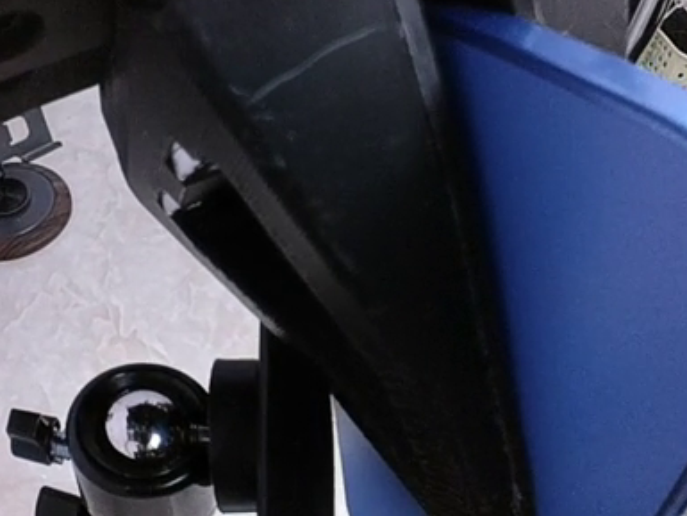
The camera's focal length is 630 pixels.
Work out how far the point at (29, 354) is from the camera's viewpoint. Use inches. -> 12.9 inches
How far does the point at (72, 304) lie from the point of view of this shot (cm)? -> 35.8 centimetres
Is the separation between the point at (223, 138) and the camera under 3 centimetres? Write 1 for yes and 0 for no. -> 0
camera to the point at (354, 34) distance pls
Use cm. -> 4.9 centimetres
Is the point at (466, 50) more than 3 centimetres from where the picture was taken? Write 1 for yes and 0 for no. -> 1
